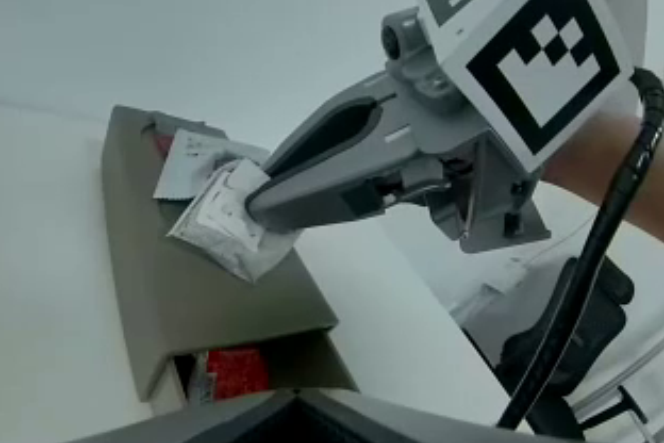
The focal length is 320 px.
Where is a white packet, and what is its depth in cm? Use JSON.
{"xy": [216, 222], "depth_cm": 18.4}
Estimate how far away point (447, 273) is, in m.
1.301
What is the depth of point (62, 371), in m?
0.155
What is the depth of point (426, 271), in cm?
119.0
